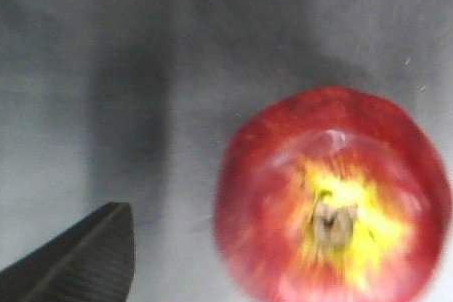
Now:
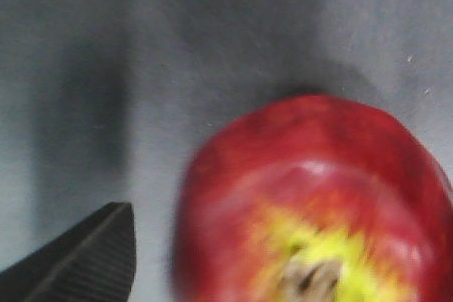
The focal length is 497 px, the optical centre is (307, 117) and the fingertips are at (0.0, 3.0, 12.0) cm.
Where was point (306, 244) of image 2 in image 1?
[331, 191]
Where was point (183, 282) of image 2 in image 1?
[227, 226]
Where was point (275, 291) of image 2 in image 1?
[306, 226]
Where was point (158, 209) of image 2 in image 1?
[194, 187]
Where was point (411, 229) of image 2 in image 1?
[413, 183]
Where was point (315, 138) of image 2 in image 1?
[339, 114]
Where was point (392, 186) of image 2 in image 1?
[399, 151]
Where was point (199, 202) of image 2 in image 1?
[246, 161]
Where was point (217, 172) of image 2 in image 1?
[260, 139]
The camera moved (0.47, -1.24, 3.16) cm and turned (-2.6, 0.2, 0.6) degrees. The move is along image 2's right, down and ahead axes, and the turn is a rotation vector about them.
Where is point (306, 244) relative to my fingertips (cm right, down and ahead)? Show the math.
Same point in image 1: (331, 191)
Lens distortion: small
Without the rotation = (331, 191) rotated by (2.6, -0.2, -0.6) degrees = (330, 168)
Disparity in y = 168 − 244 = -76 px
Pixels from centre = 168 − 117 = 51 px
Depth = (focal length × move down − pixels from centre × move ahead) / disparity = (497 × (-1.24) − 51 × 3.16) / (-76) = (-616.28 − 161.16) / (-76) = -777.44 / (-76) = 10.2 cm
Right of the camera = (x − centre x) × depth / focal length = (306 − 307) × 10.2 / 497 = 0.0 cm
Down from the camera = (y − centre y) × depth / focal length = (244 − 117) × 10.2 / 497 = 2.6 cm
From the fingertips = (right, down, depth) − fingertips = (0.0, 2.6, 10.2) − (0.0, 3.0, 12.0) = (0.0, -0.4, -1.8) cm
Between the fingers? maybe
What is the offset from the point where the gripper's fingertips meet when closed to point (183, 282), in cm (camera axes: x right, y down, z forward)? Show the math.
Same point in image 1: (227, 226)
Lens distortion: small
Without the rotation = (227, 226) rotated by (2.6, -0.2, -0.6) degrees = (227, 203)
Disparity in y = 203 − 282 = -79 px
Pixels from centre = 203 − 117 = 86 px
Depth = (focal length × move down − pixels from centre × move ahead) / disparity = (497 × (-1.24) − 86 × 3.16) / (-79) = (-616.28 − 271.76) / (-79) = -888.04 / (-79) = 11.2 cm
Right of the camera = (x − centre x) × depth / focal length = (183 − 307) × 11.2 / 497 = -2.8 cm
Down from the camera = (y − centre y) × depth / focal length = (282 − 117) × 11.2 / 497 = 3.7 cm
From the fingertips = (right, down, depth) − fingertips = (-2.8, 3.7, 11.2) − (0.0, 3.0, 12.0) = (-2.8, 0.7, -0.8) cm
Between the fingers? maybe
